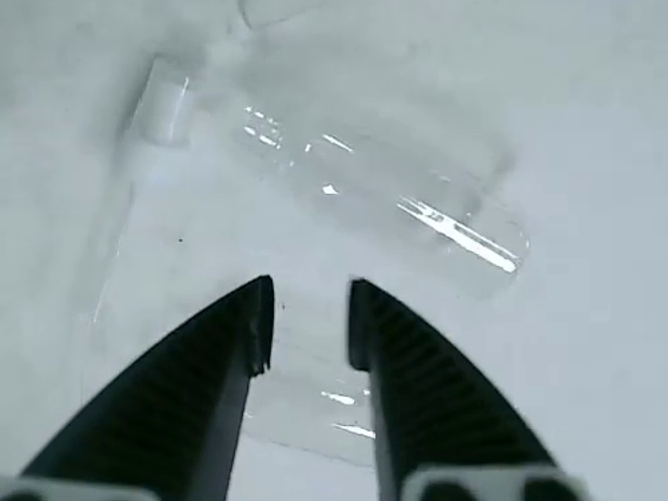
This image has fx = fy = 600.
I'd like the distance from the camera to the table at (632, 263). -> approx. 27.3 centimetres
Depth to pixel (112, 442), please. -> approx. 8.9 centimetres
Which is nearer to us in this shot, pixel (400, 190) or pixel (569, 358)? -> pixel (400, 190)
Pixel (213, 112) and pixel (119, 422): which is further from the camera? -> pixel (213, 112)
Compute the depth of pixel (27, 342) in camera coordinates. -> approx. 24.3 centimetres
